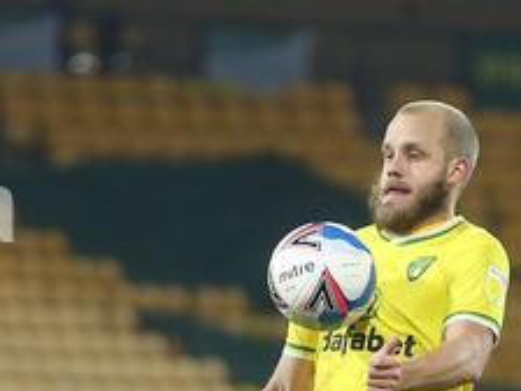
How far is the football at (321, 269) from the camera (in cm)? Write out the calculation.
Edge pixels: (266, 275), (376, 276)
True size ≈ 28.5 cm
Apparent size = sqrt((376 - 266)^2 + (276 - 275)^2) = 110 px
Focal length ≈ 4900 px
Depth = focal length * true size / apparent size = 4900 * 28.5 / 110 = 1269.5 cm
